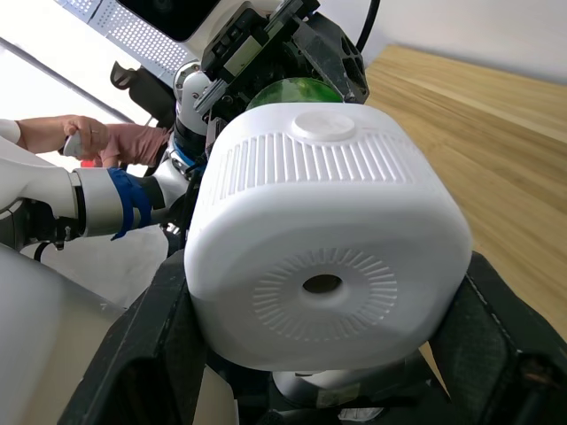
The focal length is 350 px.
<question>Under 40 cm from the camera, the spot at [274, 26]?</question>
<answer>yes</answer>
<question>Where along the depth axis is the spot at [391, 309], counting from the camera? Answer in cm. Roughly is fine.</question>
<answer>8 cm</answer>
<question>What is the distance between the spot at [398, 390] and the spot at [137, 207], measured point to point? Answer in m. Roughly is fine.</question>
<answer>0.41 m</answer>
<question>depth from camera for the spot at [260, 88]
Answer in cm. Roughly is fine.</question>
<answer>16 cm</answer>
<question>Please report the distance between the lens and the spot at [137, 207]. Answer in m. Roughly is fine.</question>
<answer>0.34 m</answer>
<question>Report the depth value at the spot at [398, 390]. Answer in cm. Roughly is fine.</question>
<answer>47 cm</answer>
